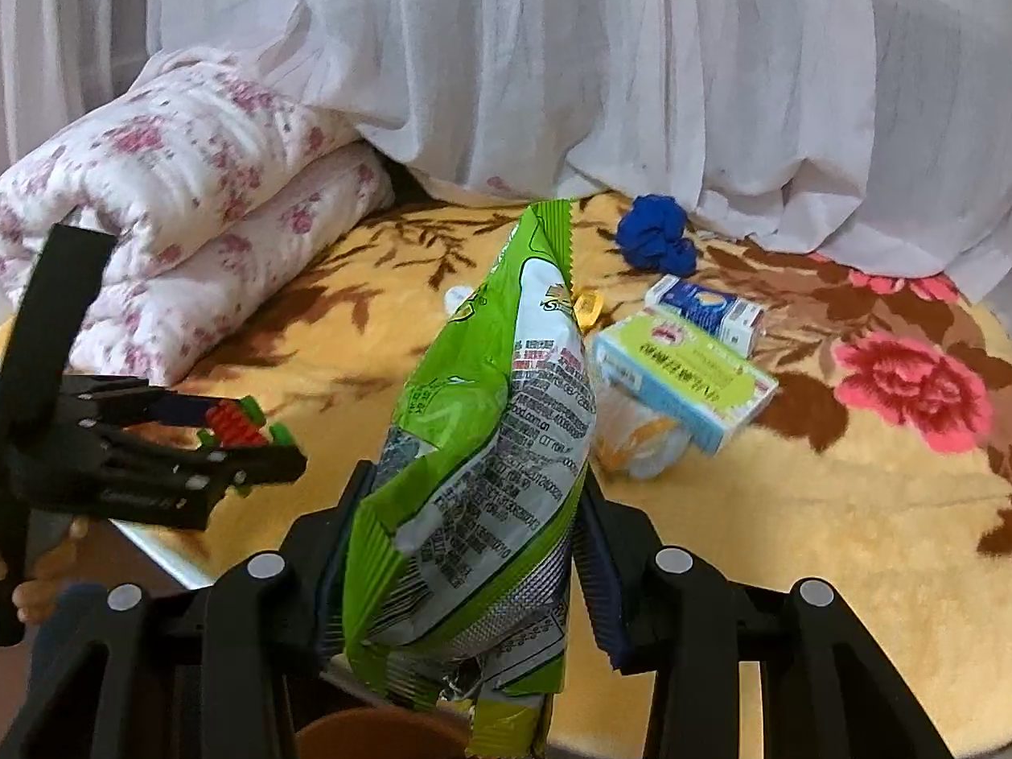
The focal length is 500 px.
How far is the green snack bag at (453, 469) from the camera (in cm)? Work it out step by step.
Physical size ≈ 4.1 cm
Endpoints: (377, 460), (583, 485)
Apparent size = sqrt((583 - 377)^2 + (485 - 460)^2) = 208 px
Depth = focal length * physical size / apparent size = 500 * 4.1 / 208 = 9.9 cm
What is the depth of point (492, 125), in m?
0.642
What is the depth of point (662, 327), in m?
0.405
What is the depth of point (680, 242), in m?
0.515
